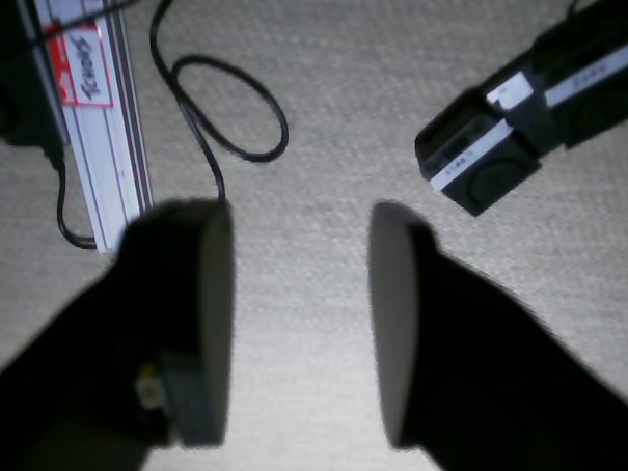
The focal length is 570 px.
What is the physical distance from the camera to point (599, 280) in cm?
82.2

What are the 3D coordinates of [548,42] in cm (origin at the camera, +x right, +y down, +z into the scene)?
(23.5, -19.3, 59.8)

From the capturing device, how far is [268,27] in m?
0.606

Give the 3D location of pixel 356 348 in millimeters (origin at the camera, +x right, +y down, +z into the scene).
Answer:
(66, 178, 882)

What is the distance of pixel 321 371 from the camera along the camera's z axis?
0.911 meters

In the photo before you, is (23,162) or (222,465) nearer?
(23,162)

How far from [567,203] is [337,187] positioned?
11.73 inches

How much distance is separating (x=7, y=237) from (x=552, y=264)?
0.762 m

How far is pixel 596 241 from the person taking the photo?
0.780 metres

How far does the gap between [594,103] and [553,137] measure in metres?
0.050

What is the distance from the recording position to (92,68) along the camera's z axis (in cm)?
55.0

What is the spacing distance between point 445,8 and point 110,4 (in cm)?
32.4

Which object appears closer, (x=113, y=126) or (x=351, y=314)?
(x=113, y=126)

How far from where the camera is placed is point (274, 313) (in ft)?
2.733

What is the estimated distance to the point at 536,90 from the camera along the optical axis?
601 mm

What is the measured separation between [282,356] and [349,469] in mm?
358

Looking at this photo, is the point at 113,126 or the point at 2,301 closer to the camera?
the point at 113,126

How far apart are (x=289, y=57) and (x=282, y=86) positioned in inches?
1.26

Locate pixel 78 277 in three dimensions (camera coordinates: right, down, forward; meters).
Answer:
(-0.348, 0.063, 0.830)

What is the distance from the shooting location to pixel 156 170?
0.692m

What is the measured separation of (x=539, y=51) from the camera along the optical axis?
1.967 feet
